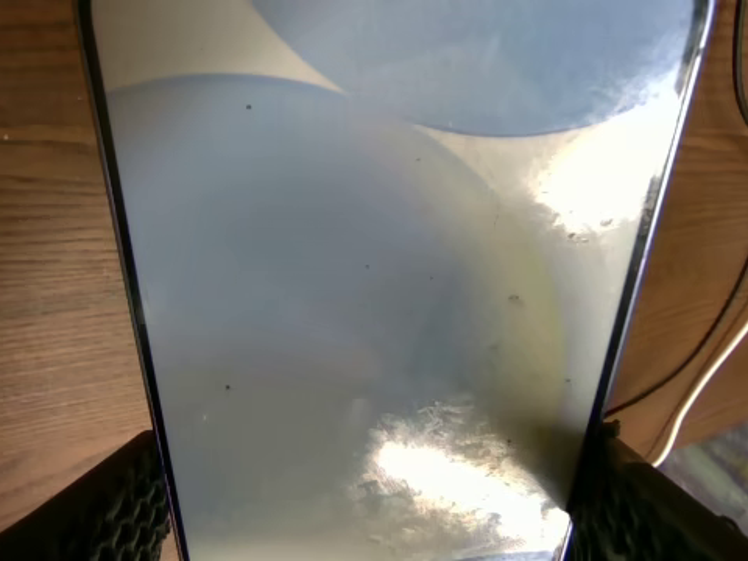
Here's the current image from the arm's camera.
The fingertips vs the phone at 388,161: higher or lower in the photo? Lower.
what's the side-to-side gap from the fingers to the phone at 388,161 Right 6mm.
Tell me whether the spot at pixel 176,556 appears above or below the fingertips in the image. Below.
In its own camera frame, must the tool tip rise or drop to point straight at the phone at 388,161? Up.
